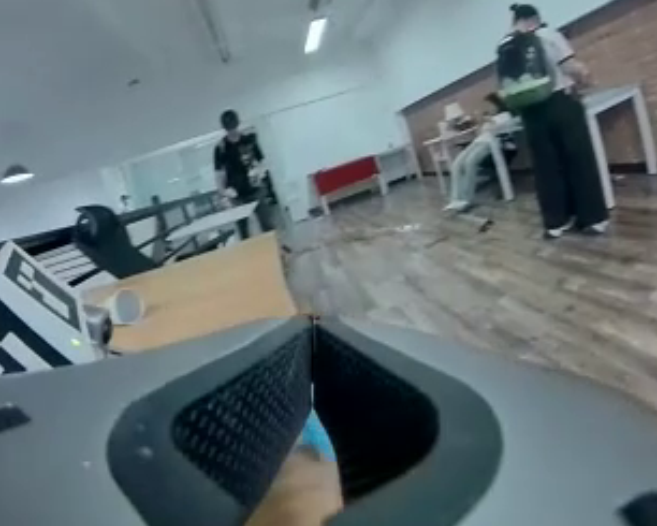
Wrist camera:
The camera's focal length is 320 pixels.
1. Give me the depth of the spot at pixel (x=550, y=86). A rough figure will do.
That's 57 inches.
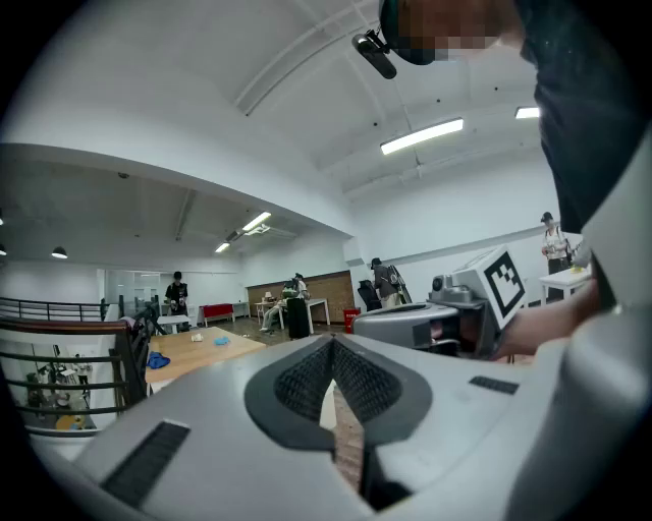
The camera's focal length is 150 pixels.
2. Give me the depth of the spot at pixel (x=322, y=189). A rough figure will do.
That's 105 inches.
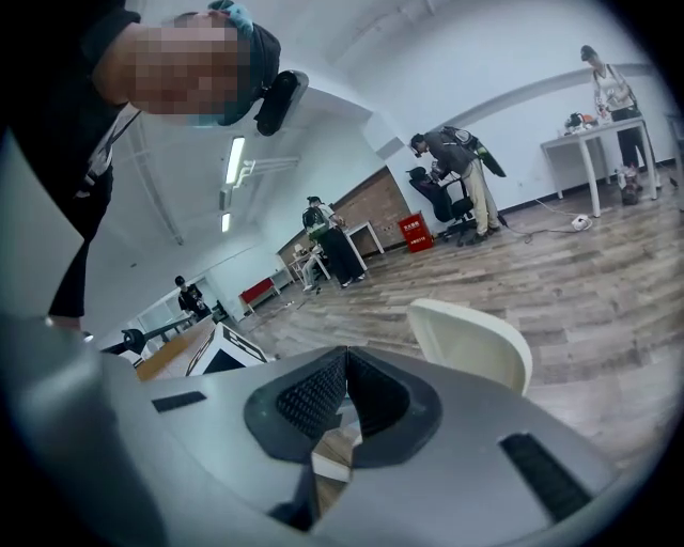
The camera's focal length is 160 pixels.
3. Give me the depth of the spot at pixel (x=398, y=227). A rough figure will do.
That's 112 inches.
